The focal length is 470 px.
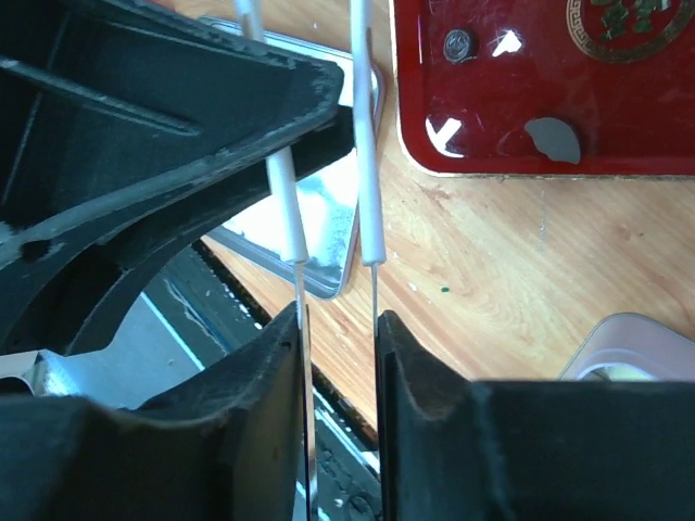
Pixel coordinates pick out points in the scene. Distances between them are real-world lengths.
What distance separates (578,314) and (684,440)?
272 mm

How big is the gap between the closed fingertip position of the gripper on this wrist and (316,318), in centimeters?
26.1

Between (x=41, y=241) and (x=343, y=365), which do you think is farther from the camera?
(x=343, y=365)

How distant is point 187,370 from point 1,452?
56.1 centimetres

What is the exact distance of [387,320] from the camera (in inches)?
4.83

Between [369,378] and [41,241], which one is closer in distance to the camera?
[41,241]

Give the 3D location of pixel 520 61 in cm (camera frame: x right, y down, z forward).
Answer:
(9.4, -10.8, 24.9)

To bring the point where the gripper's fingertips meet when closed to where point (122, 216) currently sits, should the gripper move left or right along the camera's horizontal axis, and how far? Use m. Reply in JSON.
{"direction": "left", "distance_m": 0.054}

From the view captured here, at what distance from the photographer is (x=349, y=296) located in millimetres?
377

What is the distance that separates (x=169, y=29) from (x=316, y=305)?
30.5cm

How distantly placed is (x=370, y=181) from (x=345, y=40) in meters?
0.219

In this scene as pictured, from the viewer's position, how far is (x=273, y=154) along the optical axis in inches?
4.79

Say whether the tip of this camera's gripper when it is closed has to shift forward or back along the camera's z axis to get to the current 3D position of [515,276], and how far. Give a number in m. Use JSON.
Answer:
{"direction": "forward", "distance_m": 0.142}

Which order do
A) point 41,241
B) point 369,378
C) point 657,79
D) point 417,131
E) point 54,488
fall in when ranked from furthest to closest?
point 369,378 > point 417,131 > point 657,79 > point 41,241 > point 54,488

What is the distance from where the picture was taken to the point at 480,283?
0.307 meters

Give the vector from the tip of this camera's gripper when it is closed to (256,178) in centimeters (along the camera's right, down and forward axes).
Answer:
(-2.6, -4.1, -1.1)

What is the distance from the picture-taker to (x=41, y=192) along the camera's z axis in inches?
4.67

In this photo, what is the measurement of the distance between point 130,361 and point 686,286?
62.6 centimetres

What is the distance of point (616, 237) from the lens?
0.251m

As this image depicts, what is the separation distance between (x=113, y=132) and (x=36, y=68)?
0.021 metres

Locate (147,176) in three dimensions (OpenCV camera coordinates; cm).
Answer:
(-4.9, -2.1, 11.5)

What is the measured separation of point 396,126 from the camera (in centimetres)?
30.7

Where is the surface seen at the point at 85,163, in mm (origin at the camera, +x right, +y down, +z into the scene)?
(-65, -24, 117)

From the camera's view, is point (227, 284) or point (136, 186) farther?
point (227, 284)

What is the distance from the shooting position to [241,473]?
68mm

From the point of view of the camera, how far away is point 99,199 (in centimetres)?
11.0

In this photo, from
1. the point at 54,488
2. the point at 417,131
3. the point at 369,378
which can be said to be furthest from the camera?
the point at 369,378
